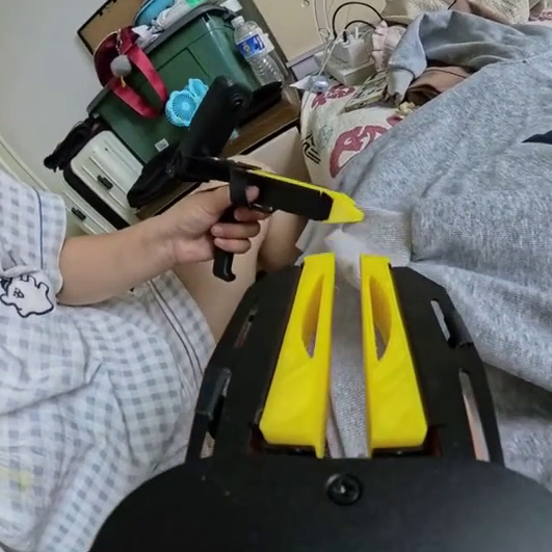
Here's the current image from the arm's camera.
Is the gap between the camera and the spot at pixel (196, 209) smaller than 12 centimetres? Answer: No
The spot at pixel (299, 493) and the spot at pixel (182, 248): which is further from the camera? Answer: The spot at pixel (182, 248)
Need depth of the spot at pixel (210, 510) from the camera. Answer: 4.5 centimetres
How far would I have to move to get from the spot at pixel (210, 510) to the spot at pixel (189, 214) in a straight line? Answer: 25.9 centimetres
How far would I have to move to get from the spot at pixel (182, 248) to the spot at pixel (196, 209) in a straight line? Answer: 4.8 centimetres
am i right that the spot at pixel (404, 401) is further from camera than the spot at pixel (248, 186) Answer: No
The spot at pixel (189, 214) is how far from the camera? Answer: 27.4 centimetres
